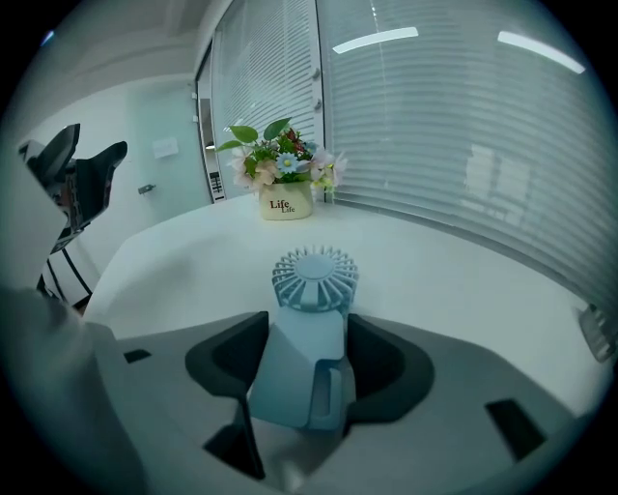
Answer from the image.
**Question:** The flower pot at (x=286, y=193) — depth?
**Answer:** 10.9 inches

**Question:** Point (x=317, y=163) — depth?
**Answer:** 9.6 inches

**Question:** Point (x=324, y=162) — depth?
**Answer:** 9.5 inches

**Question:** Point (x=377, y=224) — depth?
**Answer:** 10.9 inches

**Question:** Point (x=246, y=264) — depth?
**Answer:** 7.3 inches

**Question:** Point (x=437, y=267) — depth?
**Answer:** 6.3 inches

